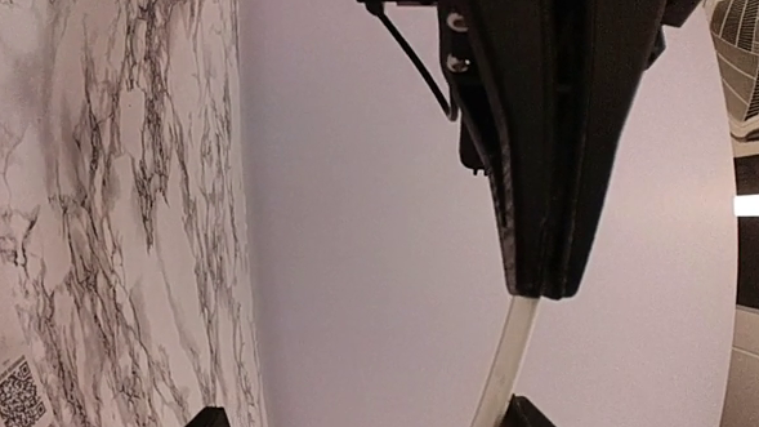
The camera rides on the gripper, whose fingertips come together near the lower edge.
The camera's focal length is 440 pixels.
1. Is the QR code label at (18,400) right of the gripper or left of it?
Left
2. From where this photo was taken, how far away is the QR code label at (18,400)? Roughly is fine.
5 in
